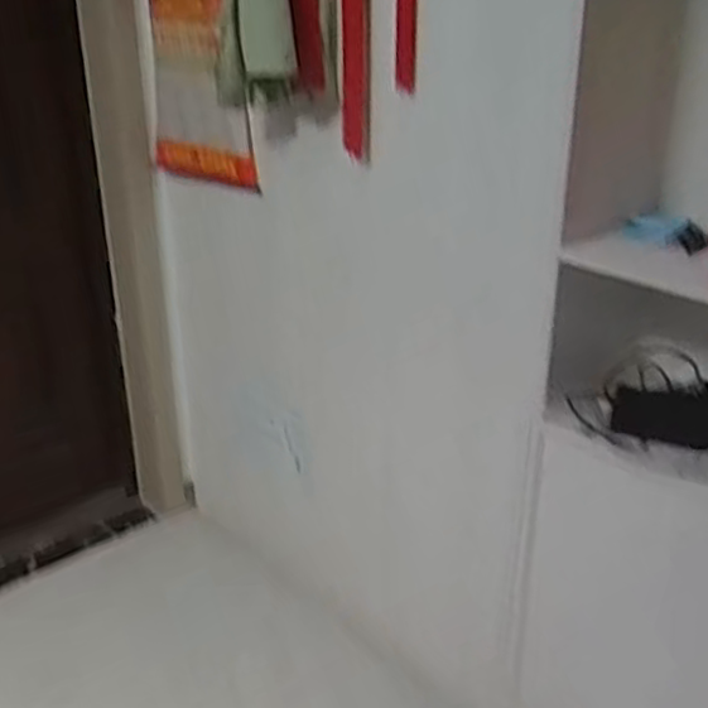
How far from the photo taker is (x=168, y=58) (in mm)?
2070

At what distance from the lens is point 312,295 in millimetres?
1988

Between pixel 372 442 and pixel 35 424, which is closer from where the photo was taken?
pixel 372 442

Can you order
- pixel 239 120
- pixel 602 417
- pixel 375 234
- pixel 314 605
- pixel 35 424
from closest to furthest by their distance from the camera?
1. pixel 602 417
2. pixel 375 234
3. pixel 239 120
4. pixel 314 605
5. pixel 35 424

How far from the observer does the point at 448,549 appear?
183.4 centimetres

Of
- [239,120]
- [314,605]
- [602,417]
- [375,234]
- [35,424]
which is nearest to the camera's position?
[602,417]

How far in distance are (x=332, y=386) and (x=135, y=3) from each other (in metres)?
1.038

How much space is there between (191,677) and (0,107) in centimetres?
149.3

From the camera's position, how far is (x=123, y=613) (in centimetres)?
223.2

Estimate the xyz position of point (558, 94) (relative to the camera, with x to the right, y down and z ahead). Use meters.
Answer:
(0.313, -0.397, 1.274)

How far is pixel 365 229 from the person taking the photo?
5.749ft

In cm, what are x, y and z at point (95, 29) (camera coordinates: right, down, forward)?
(-63.9, -80.4, 212.7)

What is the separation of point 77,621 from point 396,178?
4.653 feet

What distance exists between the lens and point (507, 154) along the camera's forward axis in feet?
4.589

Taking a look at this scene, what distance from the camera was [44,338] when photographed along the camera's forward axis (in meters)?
2.436

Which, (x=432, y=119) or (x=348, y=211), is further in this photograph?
(x=348, y=211)

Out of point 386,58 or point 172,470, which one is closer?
point 386,58

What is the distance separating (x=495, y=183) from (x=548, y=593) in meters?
0.811

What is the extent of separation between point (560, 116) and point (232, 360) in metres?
1.338

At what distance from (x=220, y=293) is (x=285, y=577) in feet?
2.543

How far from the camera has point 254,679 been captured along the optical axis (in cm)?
211.0

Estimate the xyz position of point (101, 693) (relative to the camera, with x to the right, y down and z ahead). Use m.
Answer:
(-0.576, 0.778, 1.973)

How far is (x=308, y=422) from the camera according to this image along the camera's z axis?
6.988 ft
